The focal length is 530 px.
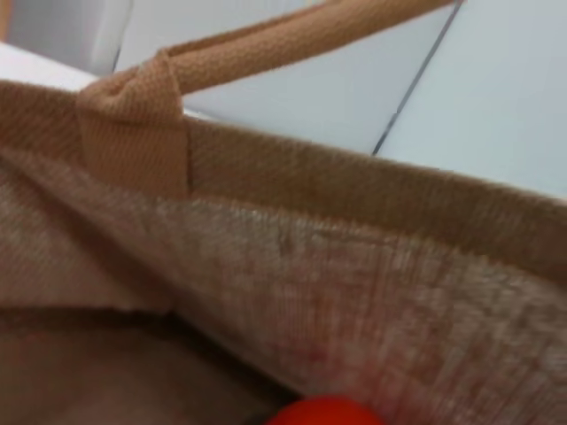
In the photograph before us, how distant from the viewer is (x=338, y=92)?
78.1 centimetres

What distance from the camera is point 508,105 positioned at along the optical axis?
2.097 feet

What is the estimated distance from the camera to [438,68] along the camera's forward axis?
2.376ft

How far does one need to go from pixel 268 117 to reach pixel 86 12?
0.935 feet

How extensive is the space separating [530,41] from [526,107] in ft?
0.244

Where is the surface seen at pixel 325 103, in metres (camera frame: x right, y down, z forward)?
(0.053, -0.163, 0.789)

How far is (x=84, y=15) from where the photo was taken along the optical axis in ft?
2.429

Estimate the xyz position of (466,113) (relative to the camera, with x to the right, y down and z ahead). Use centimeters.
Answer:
(22.1, -12.5, 67.3)

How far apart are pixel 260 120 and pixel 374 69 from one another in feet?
0.588

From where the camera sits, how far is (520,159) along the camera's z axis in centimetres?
63.0

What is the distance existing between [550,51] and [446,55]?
139mm

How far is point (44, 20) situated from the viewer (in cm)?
74.6

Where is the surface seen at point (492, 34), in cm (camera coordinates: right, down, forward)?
(24.3, -21.6, 64.9)

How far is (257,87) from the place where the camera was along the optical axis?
0.779m

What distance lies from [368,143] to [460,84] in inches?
6.79

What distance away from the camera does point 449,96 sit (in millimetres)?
701

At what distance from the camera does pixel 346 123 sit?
80.4 cm

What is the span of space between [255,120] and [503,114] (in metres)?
0.344
